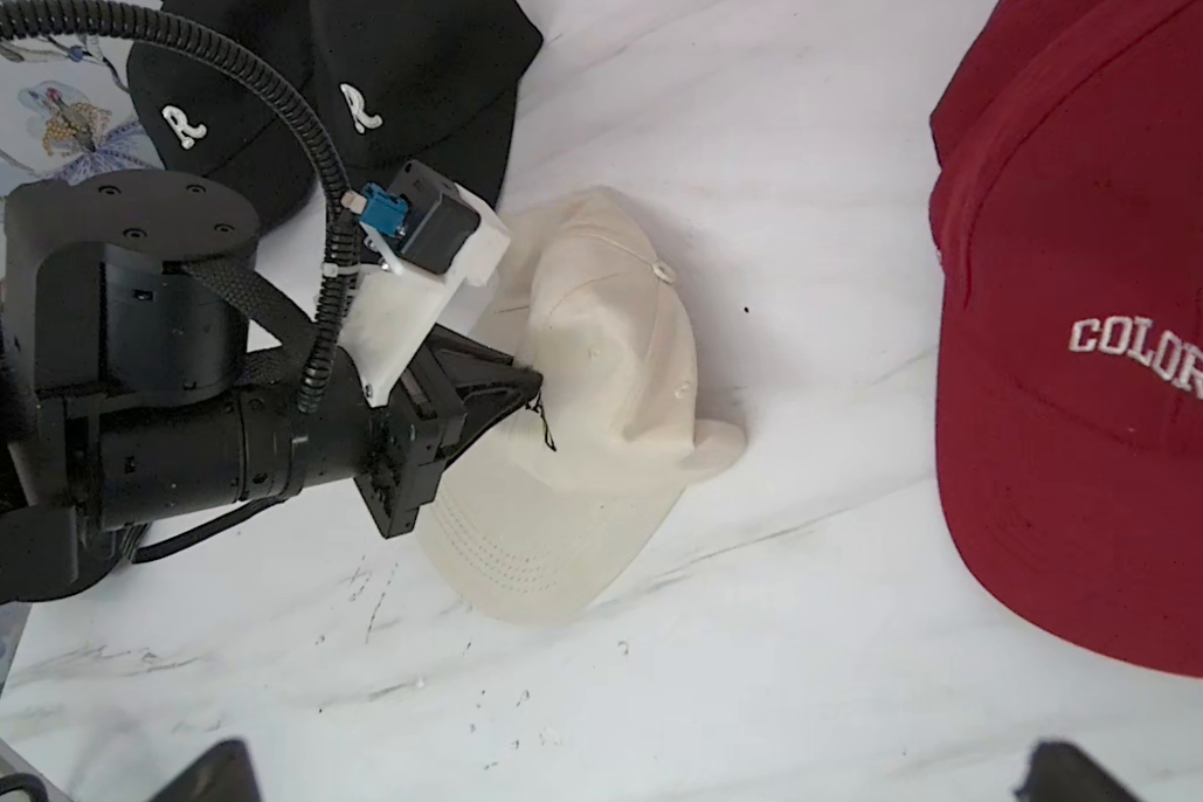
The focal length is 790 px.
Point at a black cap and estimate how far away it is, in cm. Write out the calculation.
Pixel: (426, 42)
Opposite edges: (313, 54), (519, 77)
Size in pixels = √((519 - 313)² + (77 - 54)²) = 207 px
Physical size ≈ 13.6 cm
Depth = focal length × physical size / size in pixels = 790 × 13.6 / 207 = 51.9 cm
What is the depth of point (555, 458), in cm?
43.6
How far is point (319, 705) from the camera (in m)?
0.50
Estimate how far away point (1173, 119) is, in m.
0.23
